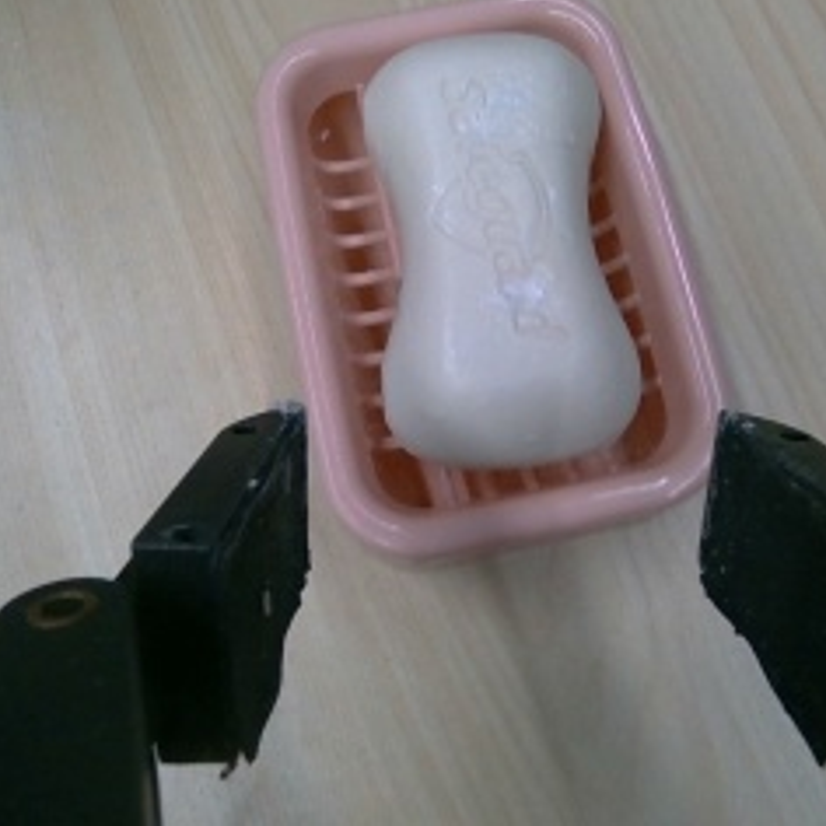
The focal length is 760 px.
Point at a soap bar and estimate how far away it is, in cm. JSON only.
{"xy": [509, 362], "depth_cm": 13.9}
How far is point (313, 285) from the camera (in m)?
0.160
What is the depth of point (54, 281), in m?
0.197
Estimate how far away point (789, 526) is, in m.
0.080
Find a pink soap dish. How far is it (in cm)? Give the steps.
Pixel: (425, 509)
Opposite edges: (293, 311), (678, 238)
Size in the image = √((678 − 293)² + (311 − 238)²) = 392 px
Real size ≈ 8.3 cm
Distance from the camera = focal length × real size ÷ size in the image = 760 × 8.3 ÷ 392 = 16.1 cm
